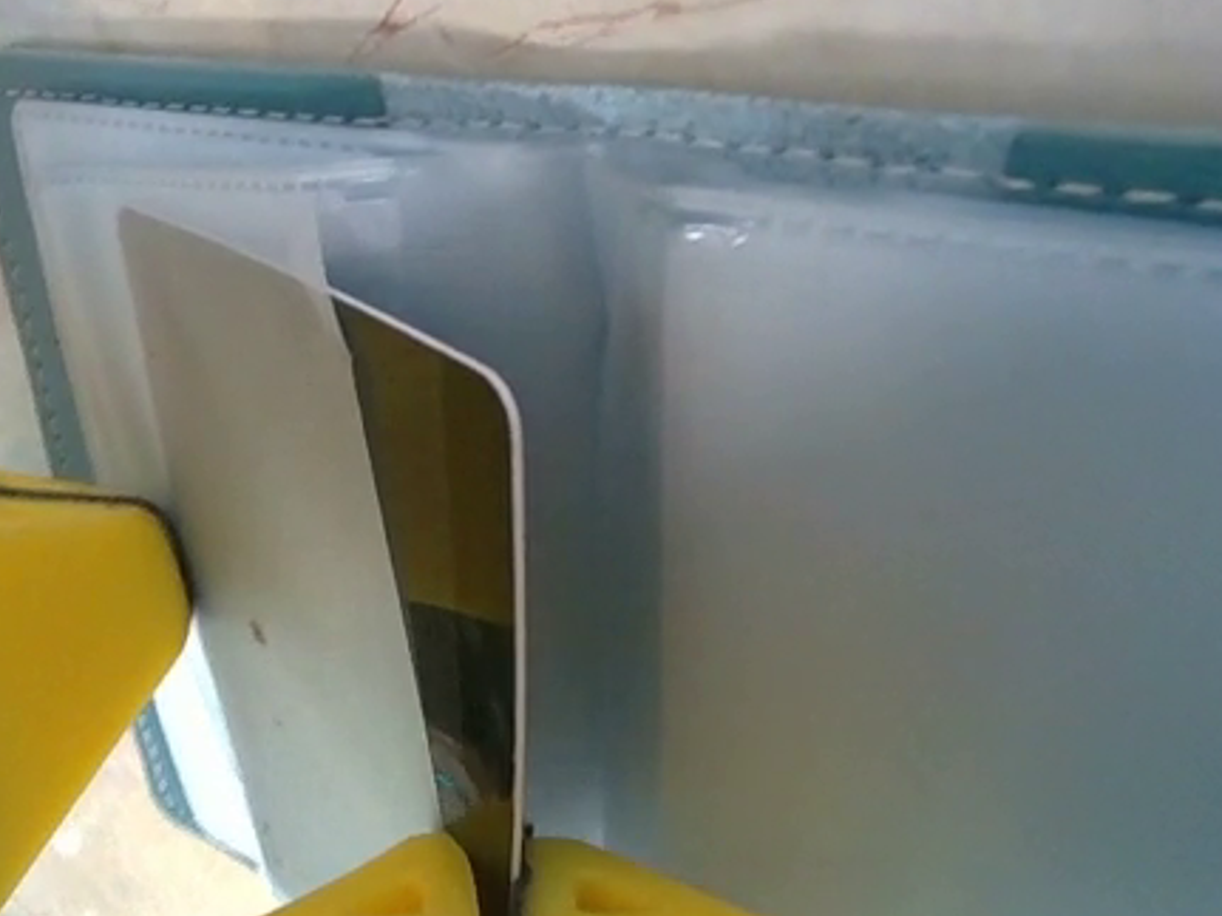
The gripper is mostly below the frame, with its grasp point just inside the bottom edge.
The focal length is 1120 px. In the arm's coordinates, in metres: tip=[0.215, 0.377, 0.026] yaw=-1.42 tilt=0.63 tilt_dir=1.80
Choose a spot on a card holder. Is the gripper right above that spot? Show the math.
Card holder: pixel (954, 591)
Going straight down, the gripper lands at: (588, 803)
Error right in the image ≈ 0.026 m
Error up in the image ≈ 0.034 m
Image right, in the arm's axes = (cos(yaw), sin(yaw)) = (cos(-1.42), sin(-1.42)) = (0.150, -0.989)
Image up, in the arm's axes = (-sin(yaw), cos(yaw)) = (0.989, 0.150)
Move = error right × image right + error up × image up = 0.026 × (0.150, -0.989) + 0.034 × (0.989, 0.150) = (0.038, -0.021) m
New position = tip + move = (0.215, 0.377) + (0.038, -0.021) = (0.253, 0.356) m
Length of the move = √(0.038² + (-0.021)²) = 0.043 m
Lined up (within 0.02 m)? 0.043 ≥ 0.02, so no
